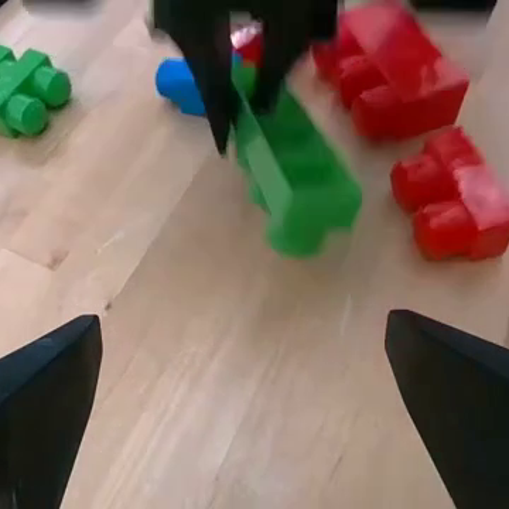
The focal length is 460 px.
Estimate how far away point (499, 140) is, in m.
0.266
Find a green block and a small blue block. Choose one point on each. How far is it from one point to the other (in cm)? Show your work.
Green block: at (2, 94), depth ≈ 33.6 cm
Small blue block: at (174, 82), depth ≈ 31.0 cm
Difference in the image plane ≈ 12.8 cm
Depth difference = 33.6 − 31.0 = 2.6 cm
Distance = √(difference in the image plane² + depth difference²) = √(12.8² + 2.6²) = 13.1 cm
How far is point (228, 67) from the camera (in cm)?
21.9
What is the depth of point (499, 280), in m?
0.225
